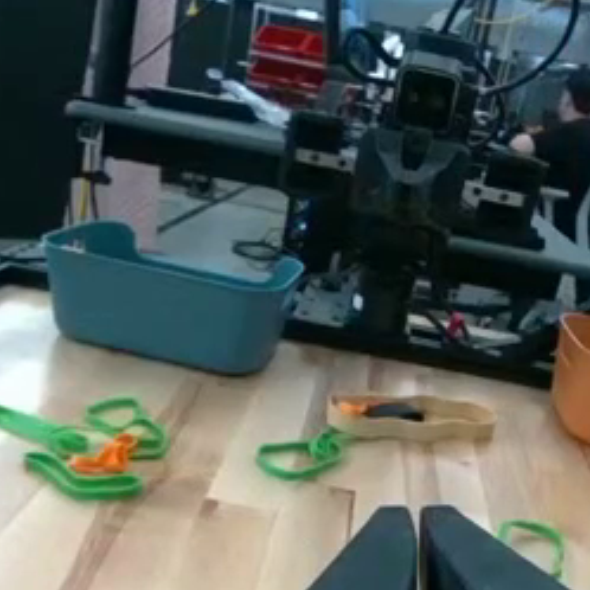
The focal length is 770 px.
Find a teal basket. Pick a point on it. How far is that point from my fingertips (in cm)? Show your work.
Where the fingertips would meet: pixel (419, 537), depth ≈ 11.0 cm
Teal basket: pixel (164, 311), depth ≈ 60.6 cm
Forward = object depth − fingertip depth = 60.6 − 11.0 = 49.6 cm
Right of the fingertips ≈ -15.5 cm
Down from the fingertips ≈ -9.1 cm
Total distance = √(forward² + right² + down²) = √(49.6² + (-15.5)² + (-9.1)²) = 52.8 cm
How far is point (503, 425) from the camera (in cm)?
64.4
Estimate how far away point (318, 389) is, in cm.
64.1
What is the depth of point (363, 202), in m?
0.560
